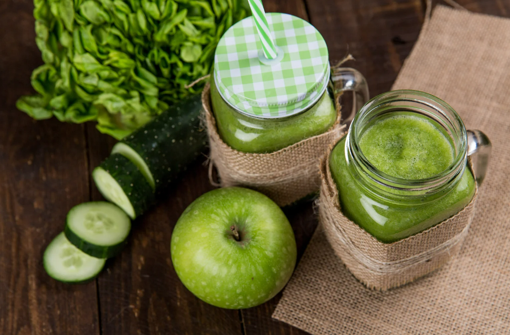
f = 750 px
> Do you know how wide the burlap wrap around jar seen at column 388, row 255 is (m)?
0.09 m, roughly.
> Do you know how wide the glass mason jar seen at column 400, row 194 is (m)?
0.08 m, roughly.
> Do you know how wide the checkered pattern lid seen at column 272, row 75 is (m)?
0.07 m, roughly.
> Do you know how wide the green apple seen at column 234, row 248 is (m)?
0.08 m, roughly.
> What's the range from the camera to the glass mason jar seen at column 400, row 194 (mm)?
Estimated at 425 mm.
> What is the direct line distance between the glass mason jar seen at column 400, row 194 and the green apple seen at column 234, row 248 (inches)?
My estimate is 5 in.
